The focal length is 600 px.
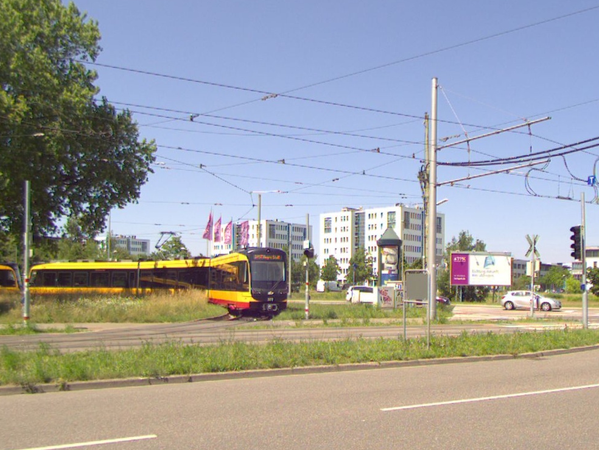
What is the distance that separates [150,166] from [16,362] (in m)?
32.8

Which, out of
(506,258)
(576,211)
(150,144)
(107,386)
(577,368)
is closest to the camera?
(107,386)

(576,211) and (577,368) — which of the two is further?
(576,211)

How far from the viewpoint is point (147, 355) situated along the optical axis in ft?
34.8

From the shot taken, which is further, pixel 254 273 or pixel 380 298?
pixel 254 273

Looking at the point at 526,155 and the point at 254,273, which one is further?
the point at 254,273

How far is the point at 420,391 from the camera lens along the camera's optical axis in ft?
28.0

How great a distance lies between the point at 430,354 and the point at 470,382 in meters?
3.33

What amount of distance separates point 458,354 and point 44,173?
28.9 metres

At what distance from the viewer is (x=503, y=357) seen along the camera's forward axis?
41.9 feet

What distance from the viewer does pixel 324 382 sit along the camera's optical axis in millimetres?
9273

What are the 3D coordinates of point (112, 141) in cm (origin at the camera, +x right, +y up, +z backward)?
(-1120, 478, -3684)

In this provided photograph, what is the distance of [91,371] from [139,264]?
4205cm

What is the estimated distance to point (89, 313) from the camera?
2209 cm

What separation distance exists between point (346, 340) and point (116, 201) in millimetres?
28140

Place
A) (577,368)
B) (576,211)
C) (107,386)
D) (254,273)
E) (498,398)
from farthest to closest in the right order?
(254,273)
(576,211)
(577,368)
(107,386)
(498,398)

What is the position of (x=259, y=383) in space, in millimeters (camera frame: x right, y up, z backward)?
(-624, -2341, -9027)

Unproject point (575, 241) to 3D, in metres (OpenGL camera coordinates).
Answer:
(9.09, -0.52, -19.64)

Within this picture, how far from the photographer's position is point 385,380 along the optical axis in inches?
373

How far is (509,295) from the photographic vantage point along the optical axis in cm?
4572

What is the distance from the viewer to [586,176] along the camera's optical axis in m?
23.5

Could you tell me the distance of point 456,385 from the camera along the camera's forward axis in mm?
9164

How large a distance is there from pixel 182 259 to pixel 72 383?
3615cm
